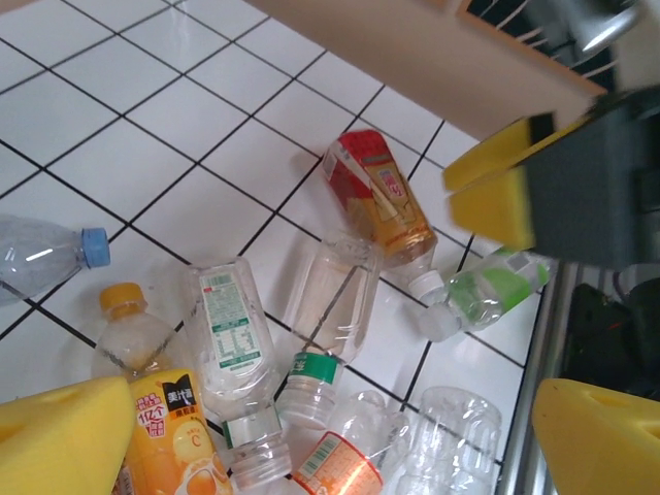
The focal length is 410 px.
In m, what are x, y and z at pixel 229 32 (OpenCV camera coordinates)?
(-0.136, -0.299, 0.558)

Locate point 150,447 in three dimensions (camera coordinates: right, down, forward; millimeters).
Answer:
(-108, 120, 245)

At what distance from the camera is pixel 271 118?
495mm

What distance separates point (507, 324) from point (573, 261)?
30.3cm

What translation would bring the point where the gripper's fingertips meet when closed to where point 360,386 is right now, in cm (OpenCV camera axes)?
(2.7, 8.6, 26.6)

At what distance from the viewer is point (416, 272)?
0.388m

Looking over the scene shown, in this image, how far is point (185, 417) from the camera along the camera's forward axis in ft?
0.855

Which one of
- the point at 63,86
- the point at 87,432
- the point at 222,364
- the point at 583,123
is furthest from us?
the point at 63,86

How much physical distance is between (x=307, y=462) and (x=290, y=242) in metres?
0.206

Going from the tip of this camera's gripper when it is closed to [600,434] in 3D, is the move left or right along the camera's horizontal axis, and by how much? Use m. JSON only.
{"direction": "right", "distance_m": 0.048}

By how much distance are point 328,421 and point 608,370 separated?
0.278m

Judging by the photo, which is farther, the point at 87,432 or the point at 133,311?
the point at 133,311

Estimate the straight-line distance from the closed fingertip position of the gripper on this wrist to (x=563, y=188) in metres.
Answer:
0.117

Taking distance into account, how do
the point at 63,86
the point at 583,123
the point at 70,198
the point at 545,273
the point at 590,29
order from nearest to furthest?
the point at 583,123, the point at 590,29, the point at 70,198, the point at 545,273, the point at 63,86

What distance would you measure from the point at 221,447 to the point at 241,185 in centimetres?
25.3

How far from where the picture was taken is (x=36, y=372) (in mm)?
299

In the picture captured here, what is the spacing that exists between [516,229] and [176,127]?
399 mm

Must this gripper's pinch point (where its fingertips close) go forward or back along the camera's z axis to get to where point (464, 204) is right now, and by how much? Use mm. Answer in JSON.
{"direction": "forward", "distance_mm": 83}

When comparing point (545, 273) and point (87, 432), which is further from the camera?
point (545, 273)

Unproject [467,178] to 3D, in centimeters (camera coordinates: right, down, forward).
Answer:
(9.1, -4.6, 26.7)

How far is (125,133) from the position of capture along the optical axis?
0.427 metres

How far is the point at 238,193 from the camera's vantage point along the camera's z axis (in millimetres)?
427

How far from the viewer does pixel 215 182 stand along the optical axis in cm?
42.6

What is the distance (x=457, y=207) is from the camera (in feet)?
0.593

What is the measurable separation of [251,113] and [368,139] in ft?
0.519

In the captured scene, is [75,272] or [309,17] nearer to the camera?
[75,272]

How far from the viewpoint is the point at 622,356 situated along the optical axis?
0.370m
